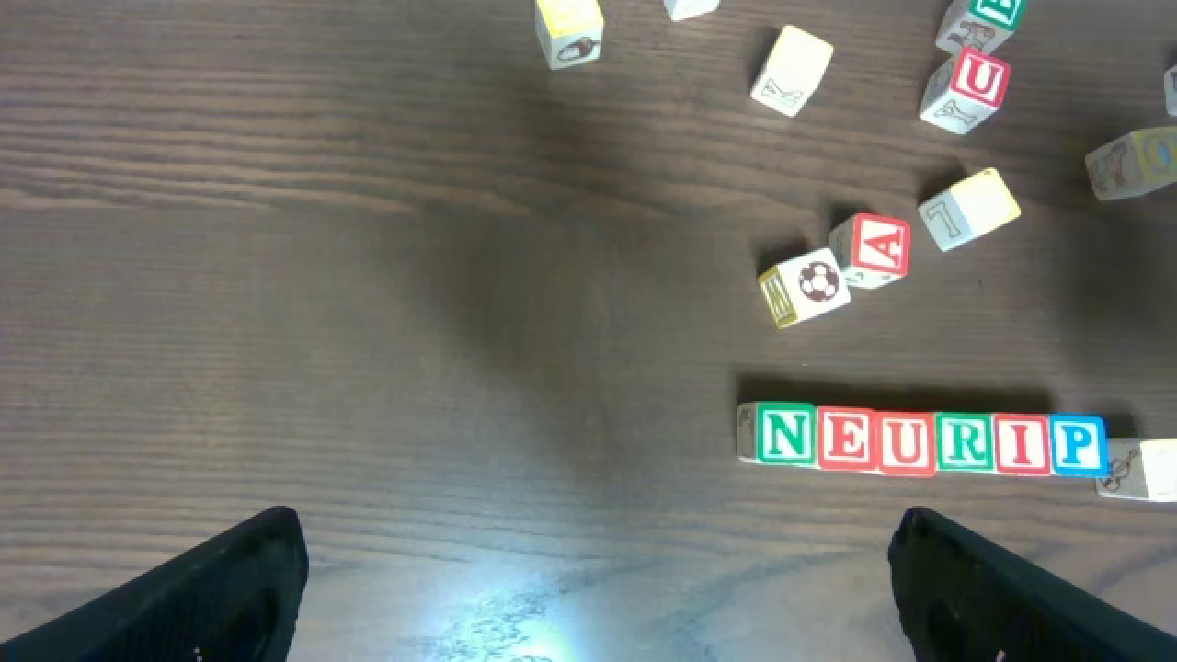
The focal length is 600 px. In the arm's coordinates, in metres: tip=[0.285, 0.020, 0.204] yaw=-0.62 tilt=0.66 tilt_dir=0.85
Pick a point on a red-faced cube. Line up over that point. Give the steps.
Red-faced cube: at (872, 238)
Going straight down, the gripper lands at: (555, 480)
Offset right in the picture ≈ 0.159 m
Offset up in the picture ≈ 0.123 m
Picture right, in the arm's axes = (cos(yaw), sin(yaw)) = (cos(-0.62), sin(-0.62)) = (0.814, -0.581)
Picture up, in the arm's axes = (-sin(yaw), cos(yaw)) = (0.581, 0.814)
Move = offset right · picture right + offset up · picture up = 0.159 · (0.814, -0.581) + 0.123 · (0.581, 0.814) = (0.201, 0.008) m
New position = tip + move = (0.285, 0.020) + (0.201, 0.008) = (0.486, 0.028) m
Length of the move = √(0.201² + 0.008²) = 0.201 m
Lined up before moving (within 0.02 m)? 0.201 ≥ 0.02, so no
